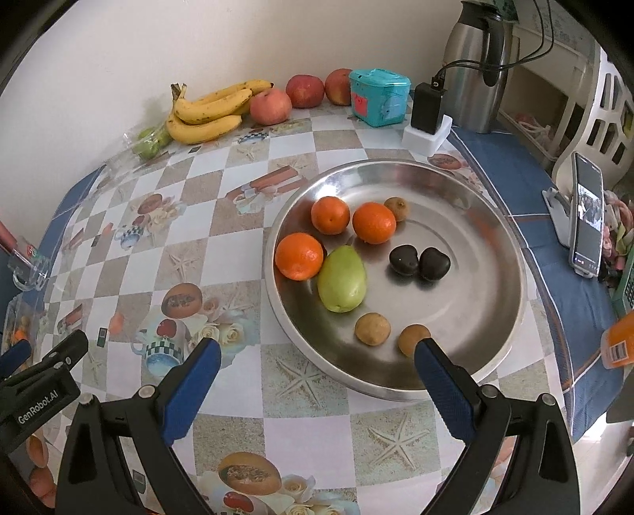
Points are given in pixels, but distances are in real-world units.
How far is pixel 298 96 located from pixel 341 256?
1.179ft

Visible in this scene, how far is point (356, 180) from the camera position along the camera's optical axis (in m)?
0.25

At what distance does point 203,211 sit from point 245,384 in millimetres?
215

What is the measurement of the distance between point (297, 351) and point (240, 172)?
0.820ft

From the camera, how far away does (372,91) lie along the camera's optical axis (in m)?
0.28

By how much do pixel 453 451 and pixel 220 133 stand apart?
1.752 feet

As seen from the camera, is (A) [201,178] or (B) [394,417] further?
(A) [201,178]

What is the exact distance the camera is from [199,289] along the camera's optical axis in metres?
0.23

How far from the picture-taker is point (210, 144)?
361 mm

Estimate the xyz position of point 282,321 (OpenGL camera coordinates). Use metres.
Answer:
(-0.023, -0.035, -0.168)

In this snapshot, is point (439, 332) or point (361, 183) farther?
point (361, 183)

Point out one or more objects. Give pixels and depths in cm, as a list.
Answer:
- mandarins (300, 256): 17.9 cm
- pear (341, 279): 17.7 cm
- longans (372, 329): 17.1 cm
- steel bowl (397, 277): 21.1 cm

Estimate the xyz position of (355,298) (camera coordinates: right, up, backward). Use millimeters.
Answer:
(29, -19, -177)

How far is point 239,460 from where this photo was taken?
14.5 cm

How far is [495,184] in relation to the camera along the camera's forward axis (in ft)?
0.84

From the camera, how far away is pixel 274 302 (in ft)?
0.58

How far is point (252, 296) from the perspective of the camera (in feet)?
0.71

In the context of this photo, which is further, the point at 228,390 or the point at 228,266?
the point at 228,266
